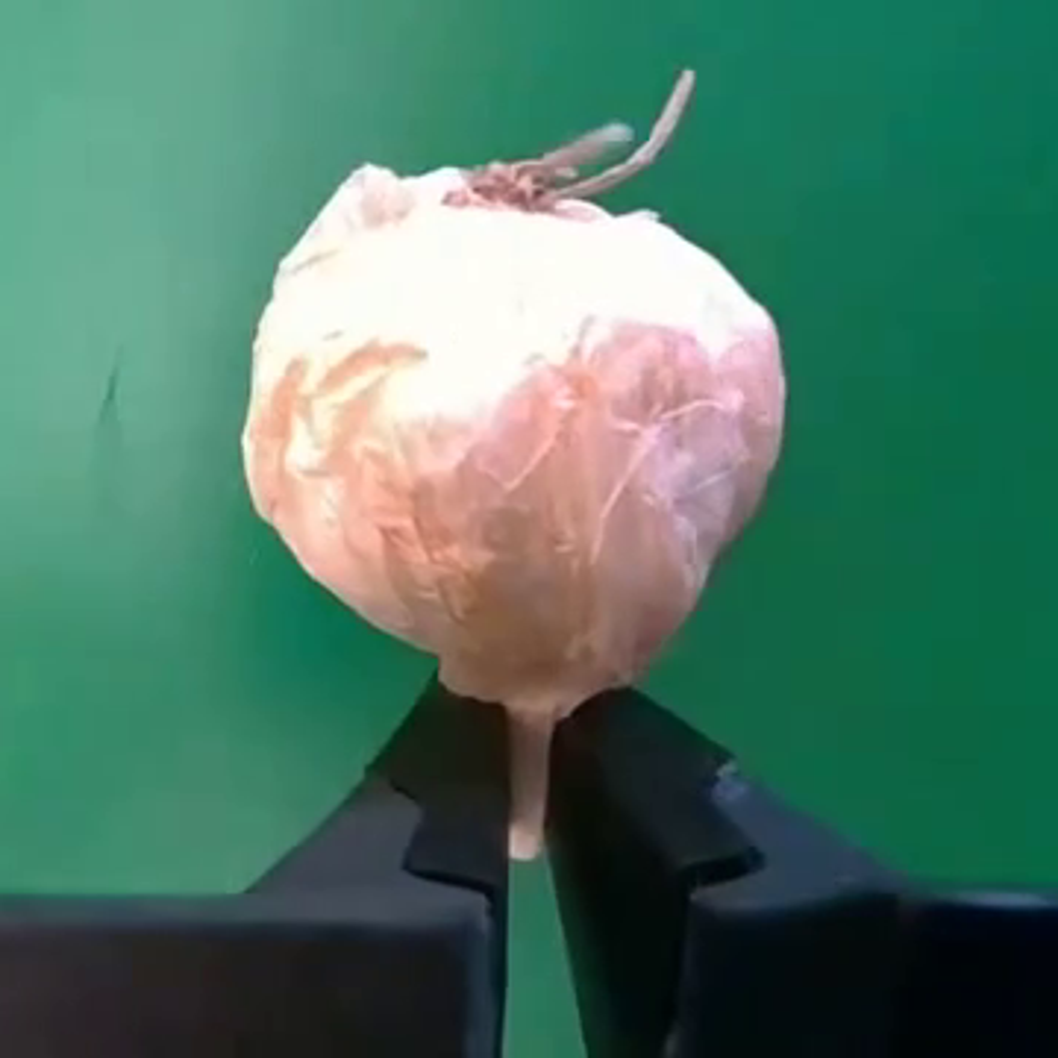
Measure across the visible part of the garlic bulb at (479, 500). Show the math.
Real size ≈ 4.7 cm
Edges: (299, 562), (783, 396)
Size in pixels = √((783 − 299)² + (562 − 396)²) = 512 px
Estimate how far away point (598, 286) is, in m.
0.083
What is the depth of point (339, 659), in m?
0.138
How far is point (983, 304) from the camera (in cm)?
14.2
